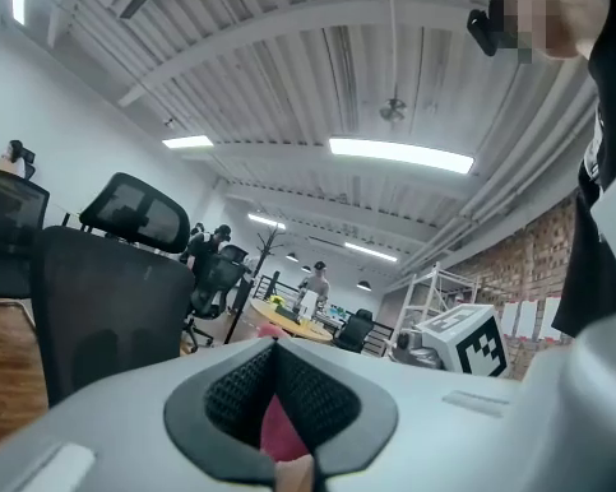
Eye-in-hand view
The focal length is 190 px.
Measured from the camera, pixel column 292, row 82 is 168 centimeters away.
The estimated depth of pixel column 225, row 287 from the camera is 191 centimeters.
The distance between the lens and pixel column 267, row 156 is 281 centimeters.
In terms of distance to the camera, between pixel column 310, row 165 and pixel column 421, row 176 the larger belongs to pixel column 310, row 165.
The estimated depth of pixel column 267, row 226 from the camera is 491 centimeters.
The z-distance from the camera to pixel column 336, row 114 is 197 centimeters.
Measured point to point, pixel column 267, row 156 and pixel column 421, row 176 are 217 centimeters apart.
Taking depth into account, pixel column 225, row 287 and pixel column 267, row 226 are 316 centimeters apart.
